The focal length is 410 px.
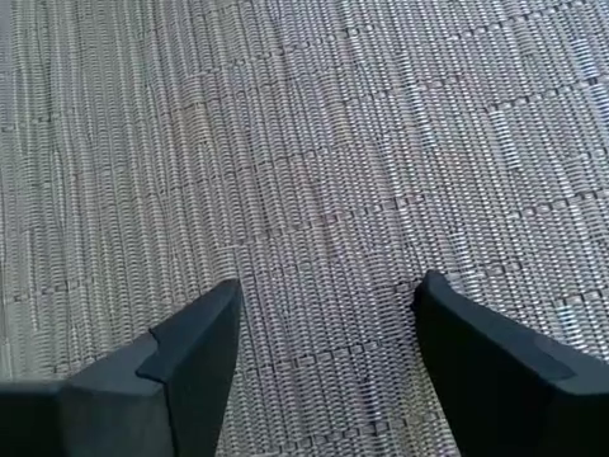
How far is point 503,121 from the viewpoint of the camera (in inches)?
4.65

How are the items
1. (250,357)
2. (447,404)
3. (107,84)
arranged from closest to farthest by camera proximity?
(447,404), (250,357), (107,84)

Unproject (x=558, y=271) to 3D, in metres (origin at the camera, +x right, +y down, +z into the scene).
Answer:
(0.067, 0.011, 0.109)

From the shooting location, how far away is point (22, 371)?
0.120m

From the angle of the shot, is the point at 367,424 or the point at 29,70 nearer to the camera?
the point at 367,424

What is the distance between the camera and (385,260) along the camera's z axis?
0.376 ft

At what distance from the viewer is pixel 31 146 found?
134 mm

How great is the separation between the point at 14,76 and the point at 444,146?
14.7cm

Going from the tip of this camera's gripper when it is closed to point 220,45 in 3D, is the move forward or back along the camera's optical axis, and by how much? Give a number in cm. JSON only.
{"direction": "forward", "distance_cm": 2.4}

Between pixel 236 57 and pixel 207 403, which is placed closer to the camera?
pixel 207 403

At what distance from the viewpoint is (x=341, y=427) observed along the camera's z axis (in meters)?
0.107

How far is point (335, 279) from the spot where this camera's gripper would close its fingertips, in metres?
0.007

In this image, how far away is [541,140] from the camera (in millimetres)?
116

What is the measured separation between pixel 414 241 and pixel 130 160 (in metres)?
0.091

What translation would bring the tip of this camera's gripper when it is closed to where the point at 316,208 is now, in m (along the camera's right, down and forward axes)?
(-0.004, -0.024, 0.010)

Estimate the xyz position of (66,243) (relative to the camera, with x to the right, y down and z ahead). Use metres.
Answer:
(-0.075, 0.005, 0.126)

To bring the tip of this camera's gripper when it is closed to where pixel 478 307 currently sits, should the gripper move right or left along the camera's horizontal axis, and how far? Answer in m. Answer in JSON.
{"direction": "right", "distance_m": 0.029}

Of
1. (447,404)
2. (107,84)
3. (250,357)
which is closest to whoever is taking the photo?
(447,404)

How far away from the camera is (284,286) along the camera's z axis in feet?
0.382

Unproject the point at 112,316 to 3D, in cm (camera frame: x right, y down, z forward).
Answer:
(-5.7, 2.6, 12.0)

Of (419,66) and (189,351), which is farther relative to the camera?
(419,66)

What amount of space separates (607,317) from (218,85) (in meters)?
0.127

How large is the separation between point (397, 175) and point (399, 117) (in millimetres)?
18

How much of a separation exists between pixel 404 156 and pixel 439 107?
18mm

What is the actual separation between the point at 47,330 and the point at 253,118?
9.0 cm

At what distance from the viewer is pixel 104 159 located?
13.0 centimetres

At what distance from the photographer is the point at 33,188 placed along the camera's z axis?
0.431 ft
